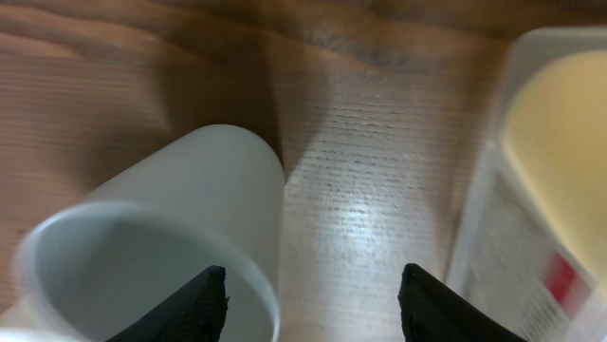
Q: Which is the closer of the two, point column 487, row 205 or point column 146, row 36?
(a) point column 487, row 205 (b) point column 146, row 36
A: (b) point column 146, row 36
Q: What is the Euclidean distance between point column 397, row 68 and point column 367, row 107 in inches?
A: 0.8 in
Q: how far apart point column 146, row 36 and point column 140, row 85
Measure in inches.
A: 0.9 in
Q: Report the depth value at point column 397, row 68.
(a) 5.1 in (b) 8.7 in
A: (a) 5.1 in
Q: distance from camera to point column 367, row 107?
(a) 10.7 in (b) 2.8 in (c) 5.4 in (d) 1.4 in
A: (c) 5.4 in
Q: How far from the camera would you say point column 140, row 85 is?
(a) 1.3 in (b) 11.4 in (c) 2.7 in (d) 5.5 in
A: (d) 5.5 in
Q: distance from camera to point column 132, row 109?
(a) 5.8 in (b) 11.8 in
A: (a) 5.8 in
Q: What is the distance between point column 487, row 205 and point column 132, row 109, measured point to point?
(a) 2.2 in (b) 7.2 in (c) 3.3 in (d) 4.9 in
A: (b) 7.2 in
